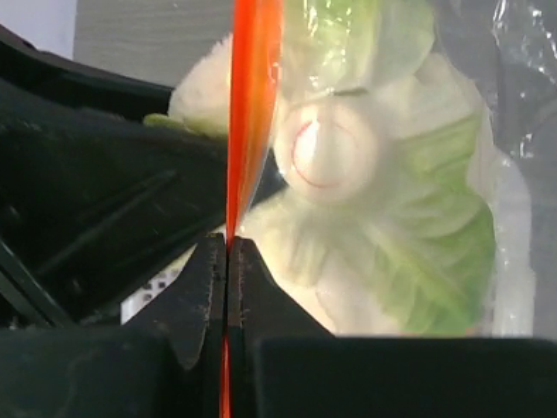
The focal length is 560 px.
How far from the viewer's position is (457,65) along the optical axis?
39.0 centimetres

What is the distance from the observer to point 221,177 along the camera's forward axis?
0.543ft

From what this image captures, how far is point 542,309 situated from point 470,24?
0.637 feet

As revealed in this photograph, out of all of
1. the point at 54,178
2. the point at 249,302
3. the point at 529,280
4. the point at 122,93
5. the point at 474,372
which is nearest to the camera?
the point at 474,372

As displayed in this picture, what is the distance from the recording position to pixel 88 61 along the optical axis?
74.0 centimetres

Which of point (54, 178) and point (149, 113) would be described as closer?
point (54, 178)

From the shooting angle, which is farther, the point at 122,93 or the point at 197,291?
the point at 122,93

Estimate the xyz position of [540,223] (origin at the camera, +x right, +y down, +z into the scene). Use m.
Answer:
(0.164, 0.009, 0.359)

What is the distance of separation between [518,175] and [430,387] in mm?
361

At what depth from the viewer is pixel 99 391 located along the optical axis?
0.109ft

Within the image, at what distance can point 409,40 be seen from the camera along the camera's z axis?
0.635 ft

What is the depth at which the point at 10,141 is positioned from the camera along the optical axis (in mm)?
136

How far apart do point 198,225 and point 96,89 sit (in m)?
0.057

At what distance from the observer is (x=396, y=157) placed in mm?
191

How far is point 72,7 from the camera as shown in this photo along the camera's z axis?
30.21 inches

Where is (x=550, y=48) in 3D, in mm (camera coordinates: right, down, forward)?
(169, -100, 349)

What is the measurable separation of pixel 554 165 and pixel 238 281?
30.7 cm

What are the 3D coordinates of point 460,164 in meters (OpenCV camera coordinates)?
(0.063, -0.016, 0.198)

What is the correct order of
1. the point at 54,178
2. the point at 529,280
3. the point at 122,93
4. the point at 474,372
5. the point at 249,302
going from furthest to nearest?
the point at 529,280, the point at 122,93, the point at 54,178, the point at 249,302, the point at 474,372

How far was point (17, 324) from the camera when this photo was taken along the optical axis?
0.155m

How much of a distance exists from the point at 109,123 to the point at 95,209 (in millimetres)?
26

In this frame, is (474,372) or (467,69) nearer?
(474,372)

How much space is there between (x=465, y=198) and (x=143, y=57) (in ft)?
1.753
